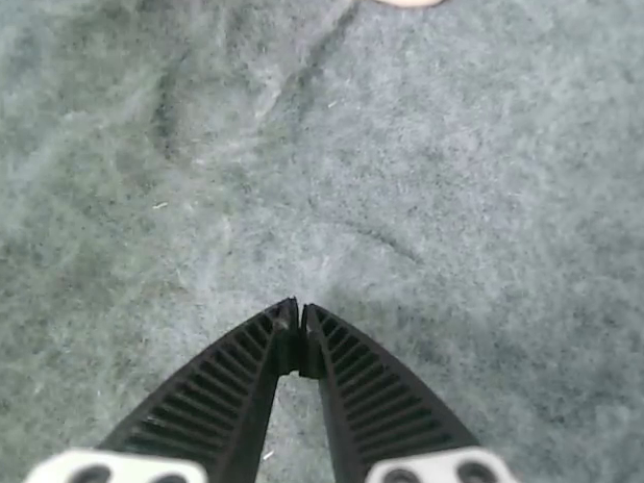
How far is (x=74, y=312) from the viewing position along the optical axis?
0.485 feet

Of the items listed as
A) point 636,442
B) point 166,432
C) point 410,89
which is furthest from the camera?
point 410,89

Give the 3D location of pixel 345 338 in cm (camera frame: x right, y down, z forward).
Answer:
(0.5, 2.2, 11.0)

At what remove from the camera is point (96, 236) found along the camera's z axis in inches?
5.97

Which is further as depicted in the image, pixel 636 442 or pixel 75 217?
pixel 75 217

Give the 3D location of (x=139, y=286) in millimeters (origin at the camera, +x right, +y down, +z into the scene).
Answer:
(-57, 14, 147)

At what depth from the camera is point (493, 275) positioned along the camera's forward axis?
0.134m

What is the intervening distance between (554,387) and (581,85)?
0.086m

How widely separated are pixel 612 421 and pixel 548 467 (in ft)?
0.067

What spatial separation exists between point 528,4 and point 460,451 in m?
0.133

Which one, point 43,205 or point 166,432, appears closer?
point 166,432

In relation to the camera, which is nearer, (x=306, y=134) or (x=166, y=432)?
(x=166, y=432)

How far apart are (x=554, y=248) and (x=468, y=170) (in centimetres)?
3.2

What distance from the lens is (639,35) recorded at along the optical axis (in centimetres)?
13.9

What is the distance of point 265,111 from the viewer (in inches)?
5.95

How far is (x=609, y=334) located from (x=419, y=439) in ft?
0.248

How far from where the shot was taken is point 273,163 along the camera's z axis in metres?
0.148

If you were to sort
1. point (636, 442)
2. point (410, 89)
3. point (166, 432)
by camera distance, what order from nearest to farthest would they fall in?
point (166, 432)
point (636, 442)
point (410, 89)

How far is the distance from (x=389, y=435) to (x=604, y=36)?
0.433 feet

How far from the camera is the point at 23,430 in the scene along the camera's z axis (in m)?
0.143

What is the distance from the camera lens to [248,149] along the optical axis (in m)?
0.150

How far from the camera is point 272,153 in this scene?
0.487 ft

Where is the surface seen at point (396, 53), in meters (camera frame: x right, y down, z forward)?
(0.023, -0.059, 0.149)
